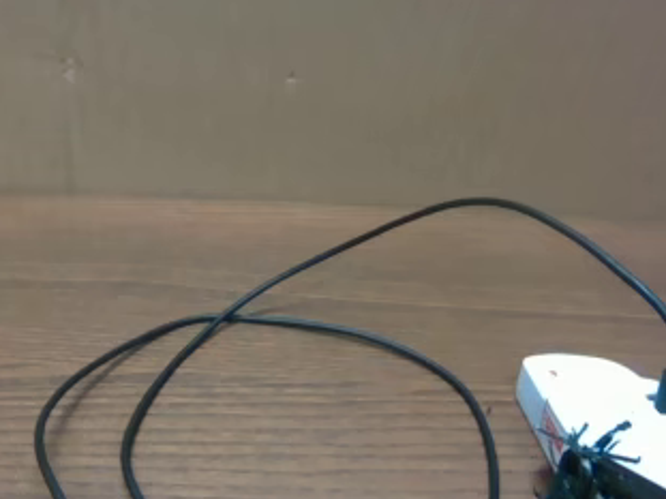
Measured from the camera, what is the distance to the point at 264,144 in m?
0.615

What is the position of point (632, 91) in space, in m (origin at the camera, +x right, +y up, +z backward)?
(0.247, 0.134, -0.626)

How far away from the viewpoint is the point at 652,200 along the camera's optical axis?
26.50 inches

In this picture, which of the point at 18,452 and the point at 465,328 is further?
the point at 465,328

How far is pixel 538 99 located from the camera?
2.040 ft

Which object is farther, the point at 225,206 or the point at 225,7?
the point at 225,206

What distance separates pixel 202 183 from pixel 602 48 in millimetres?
354

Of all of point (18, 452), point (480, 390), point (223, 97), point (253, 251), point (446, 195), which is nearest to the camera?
point (18, 452)

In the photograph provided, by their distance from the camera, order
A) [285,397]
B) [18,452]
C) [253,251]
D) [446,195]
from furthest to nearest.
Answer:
[446,195] > [253,251] > [285,397] > [18,452]

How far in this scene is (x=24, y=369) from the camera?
1.280ft

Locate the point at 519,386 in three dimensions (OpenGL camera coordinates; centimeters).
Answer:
(10.0, -7.5, -40.9)

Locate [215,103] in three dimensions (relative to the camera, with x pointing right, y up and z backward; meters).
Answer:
(-0.103, 0.127, -0.595)

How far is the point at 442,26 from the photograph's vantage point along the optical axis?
0.586 meters

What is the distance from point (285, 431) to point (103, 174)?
34.4cm

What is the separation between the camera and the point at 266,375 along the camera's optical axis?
41.2cm

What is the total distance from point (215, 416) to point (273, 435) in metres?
0.034

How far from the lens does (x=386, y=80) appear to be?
1.971 feet

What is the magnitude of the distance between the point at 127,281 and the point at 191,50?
8.34 inches

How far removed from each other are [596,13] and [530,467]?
0.390 m

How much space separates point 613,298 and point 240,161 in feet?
1.029

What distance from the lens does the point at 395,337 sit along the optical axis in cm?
46.4

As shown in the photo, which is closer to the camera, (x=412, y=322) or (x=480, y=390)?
(x=480, y=390)

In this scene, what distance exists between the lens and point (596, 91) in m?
0.623
